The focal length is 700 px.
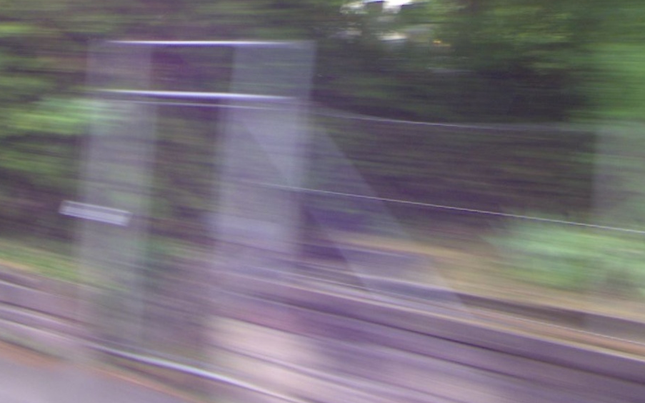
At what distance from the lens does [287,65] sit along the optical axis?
7.33m

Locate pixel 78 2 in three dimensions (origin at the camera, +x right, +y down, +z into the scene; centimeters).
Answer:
(-189, -148, 518)

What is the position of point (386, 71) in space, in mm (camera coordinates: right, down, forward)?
(770, -1564, 8971)

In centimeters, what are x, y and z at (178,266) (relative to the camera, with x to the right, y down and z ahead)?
(-115, 51, 555)

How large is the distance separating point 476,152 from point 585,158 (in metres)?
1.49

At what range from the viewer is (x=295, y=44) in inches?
301

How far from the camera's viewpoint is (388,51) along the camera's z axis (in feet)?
29.2

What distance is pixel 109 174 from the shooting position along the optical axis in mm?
4664

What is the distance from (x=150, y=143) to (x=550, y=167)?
6104mm

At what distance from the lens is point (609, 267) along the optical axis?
648 centimetres

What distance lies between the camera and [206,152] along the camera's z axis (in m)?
6.43

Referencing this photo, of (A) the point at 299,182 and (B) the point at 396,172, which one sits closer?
(A) the point at 299,182

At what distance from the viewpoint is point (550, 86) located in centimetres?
969

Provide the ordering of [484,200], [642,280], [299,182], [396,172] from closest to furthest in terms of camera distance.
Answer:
[642,280] < [299,182] < [396,172] < [484,200]

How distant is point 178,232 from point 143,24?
1.72m

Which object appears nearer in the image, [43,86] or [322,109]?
[43,86]

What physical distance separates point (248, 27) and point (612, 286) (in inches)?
150

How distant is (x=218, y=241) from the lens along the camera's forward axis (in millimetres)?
6750

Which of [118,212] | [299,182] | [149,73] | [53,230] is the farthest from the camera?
[299,182]

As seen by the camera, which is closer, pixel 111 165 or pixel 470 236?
pixel 111 165

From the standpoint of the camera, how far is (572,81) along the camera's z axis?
991cm

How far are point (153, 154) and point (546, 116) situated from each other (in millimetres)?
5932

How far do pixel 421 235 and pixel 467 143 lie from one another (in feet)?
4.38
